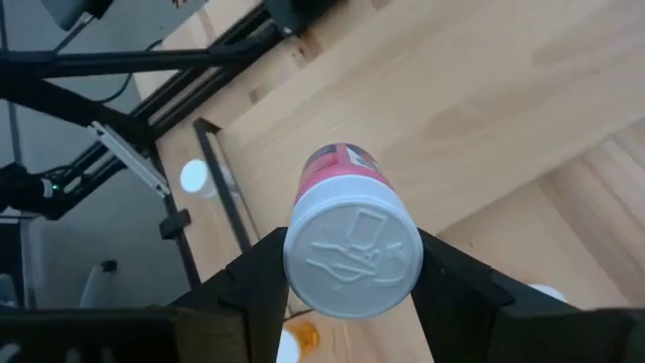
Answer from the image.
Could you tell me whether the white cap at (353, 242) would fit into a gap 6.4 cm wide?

Yes

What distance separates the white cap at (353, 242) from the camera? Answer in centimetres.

About 8.7 cm

